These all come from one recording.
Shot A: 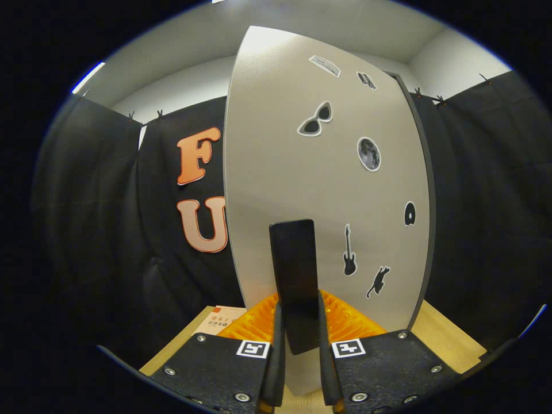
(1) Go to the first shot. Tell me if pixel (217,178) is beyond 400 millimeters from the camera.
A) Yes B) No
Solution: A
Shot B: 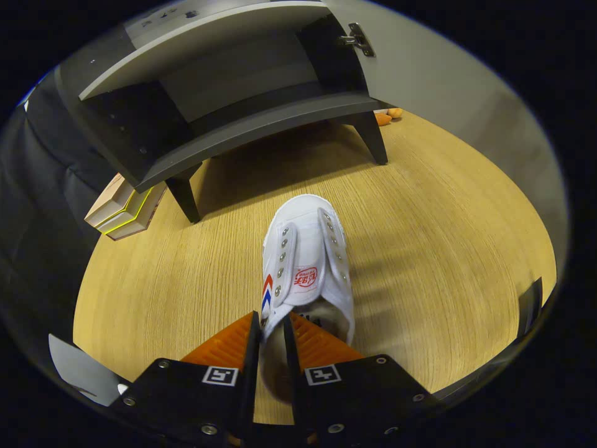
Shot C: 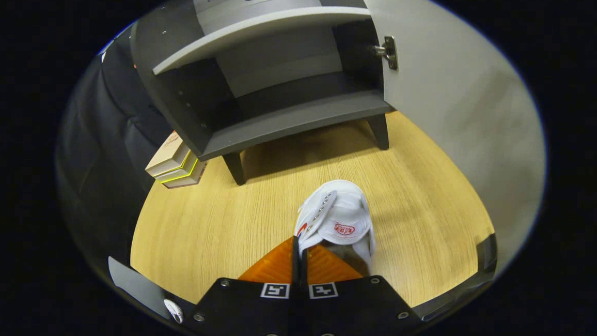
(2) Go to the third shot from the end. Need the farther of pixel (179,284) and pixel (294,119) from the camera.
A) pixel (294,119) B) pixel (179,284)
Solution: B
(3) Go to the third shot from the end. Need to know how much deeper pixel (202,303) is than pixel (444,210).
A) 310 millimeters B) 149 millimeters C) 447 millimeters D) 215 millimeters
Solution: D
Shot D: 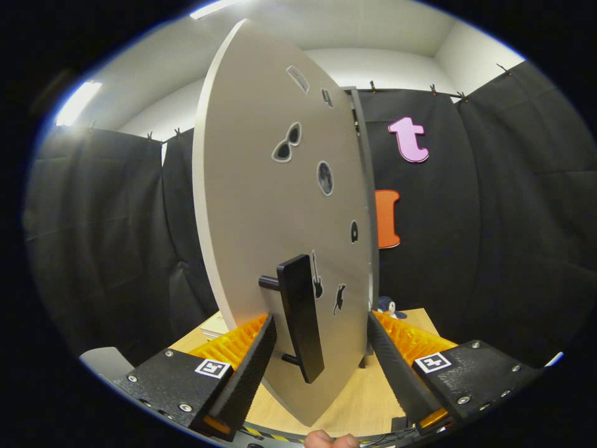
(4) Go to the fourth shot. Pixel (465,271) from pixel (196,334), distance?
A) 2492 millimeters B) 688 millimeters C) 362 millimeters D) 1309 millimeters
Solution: D
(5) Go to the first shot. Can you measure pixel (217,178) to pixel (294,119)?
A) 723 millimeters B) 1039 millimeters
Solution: A
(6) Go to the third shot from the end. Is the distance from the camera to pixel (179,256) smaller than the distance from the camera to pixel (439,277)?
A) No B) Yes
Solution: A
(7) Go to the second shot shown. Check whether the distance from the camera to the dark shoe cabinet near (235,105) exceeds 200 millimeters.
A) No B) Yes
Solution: B
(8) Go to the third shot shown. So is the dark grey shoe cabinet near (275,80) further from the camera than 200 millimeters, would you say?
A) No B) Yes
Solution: B
